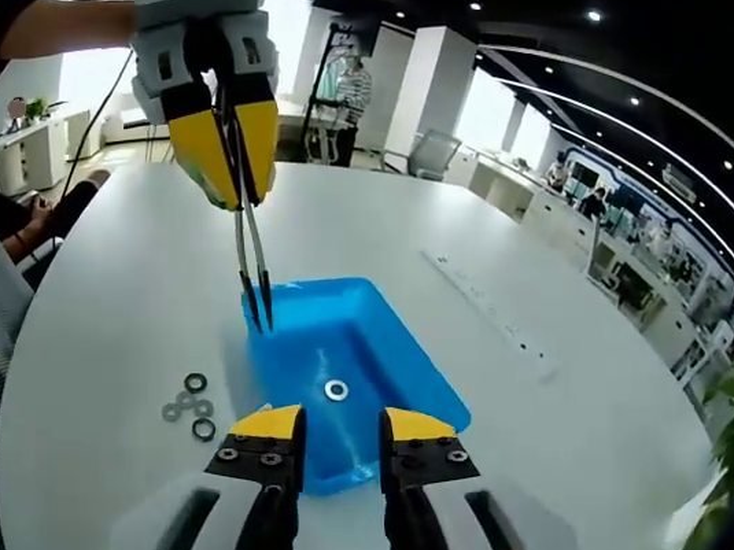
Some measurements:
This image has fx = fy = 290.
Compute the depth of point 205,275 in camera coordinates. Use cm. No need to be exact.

29 cm

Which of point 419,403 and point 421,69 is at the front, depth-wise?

point 419,403

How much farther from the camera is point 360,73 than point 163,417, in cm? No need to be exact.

157 cm

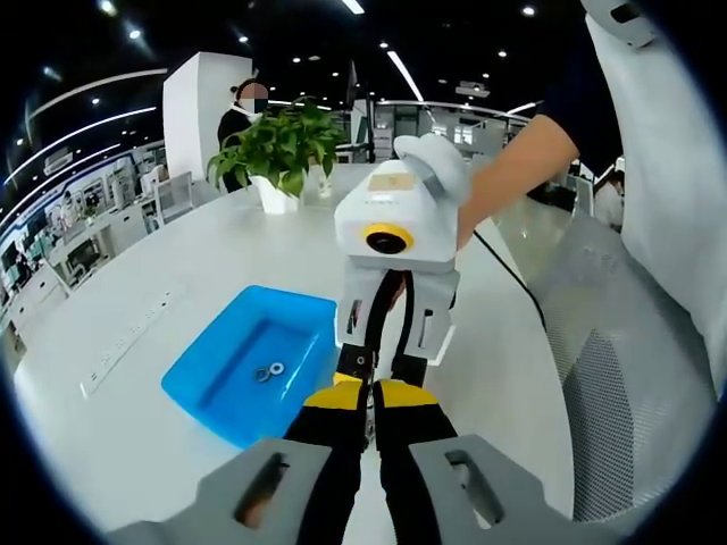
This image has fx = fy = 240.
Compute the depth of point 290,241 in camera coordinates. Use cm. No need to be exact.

50 cm

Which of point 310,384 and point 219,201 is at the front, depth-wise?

point 310,384

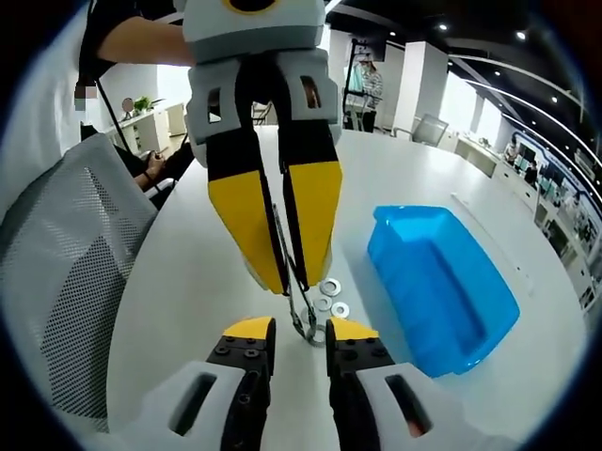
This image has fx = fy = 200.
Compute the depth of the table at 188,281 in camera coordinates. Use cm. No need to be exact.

16 cm

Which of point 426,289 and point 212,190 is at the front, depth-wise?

point 212,190

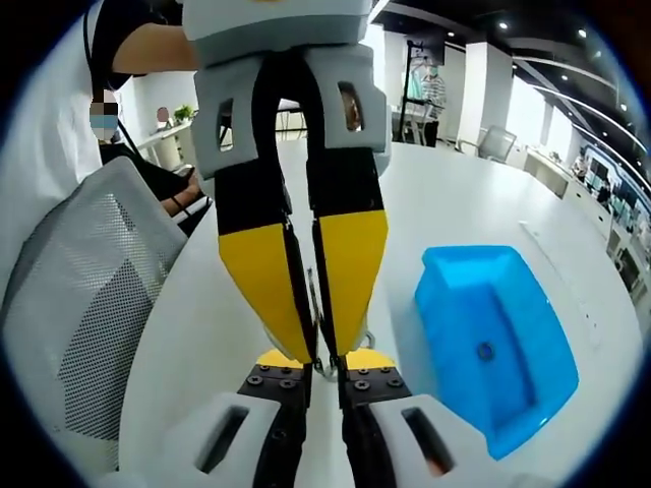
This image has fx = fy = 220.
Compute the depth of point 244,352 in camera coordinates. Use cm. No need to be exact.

15 cm

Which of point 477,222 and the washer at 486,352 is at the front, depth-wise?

the washer at 486,352

